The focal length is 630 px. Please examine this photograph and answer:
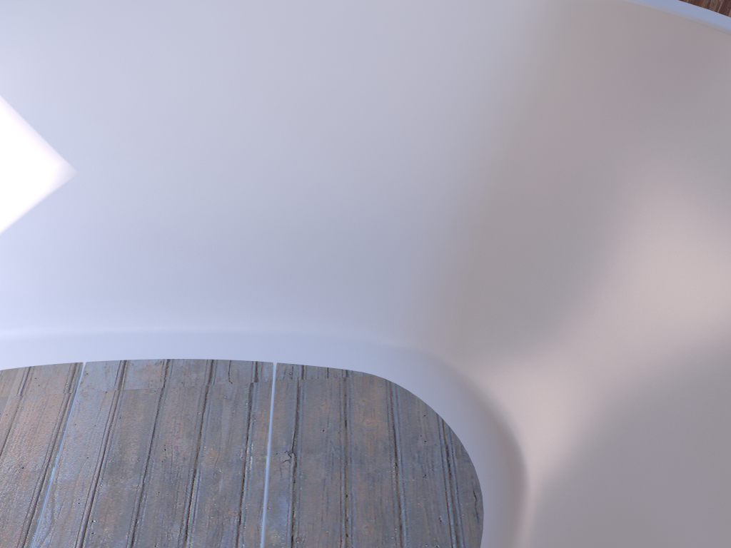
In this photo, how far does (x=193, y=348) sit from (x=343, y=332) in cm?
31

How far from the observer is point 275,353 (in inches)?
49.5

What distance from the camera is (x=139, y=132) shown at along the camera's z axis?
3.45 ft

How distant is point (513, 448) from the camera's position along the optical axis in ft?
3.54

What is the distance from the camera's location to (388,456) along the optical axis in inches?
44.0

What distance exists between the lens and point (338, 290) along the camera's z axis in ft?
3.95

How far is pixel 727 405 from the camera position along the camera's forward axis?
2.51 feet

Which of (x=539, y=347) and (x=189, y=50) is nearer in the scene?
(x=189, y=50)

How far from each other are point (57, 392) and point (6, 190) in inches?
15.8

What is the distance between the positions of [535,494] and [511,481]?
0.17 ft

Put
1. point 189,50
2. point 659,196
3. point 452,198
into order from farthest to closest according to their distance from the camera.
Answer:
point 452,198 → point 189,50 → point 659,196

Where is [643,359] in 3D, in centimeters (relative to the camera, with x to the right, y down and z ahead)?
(39, 12, 90)

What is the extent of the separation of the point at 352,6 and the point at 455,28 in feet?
0.48

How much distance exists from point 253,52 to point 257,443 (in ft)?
2.20

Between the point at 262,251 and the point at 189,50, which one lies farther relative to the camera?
the point at 262,251

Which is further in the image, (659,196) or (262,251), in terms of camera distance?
(262,251)

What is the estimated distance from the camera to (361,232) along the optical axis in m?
1.13

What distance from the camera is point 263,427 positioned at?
1169mm

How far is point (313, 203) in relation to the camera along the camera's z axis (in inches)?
43.6

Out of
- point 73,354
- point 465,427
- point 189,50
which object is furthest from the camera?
point 73,354

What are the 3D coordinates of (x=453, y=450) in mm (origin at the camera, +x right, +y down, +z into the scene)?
(156, 312, 1117)

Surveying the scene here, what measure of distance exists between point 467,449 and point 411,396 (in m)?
0.14

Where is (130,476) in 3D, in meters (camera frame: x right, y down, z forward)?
(-0.42, 0.36, 1.13)
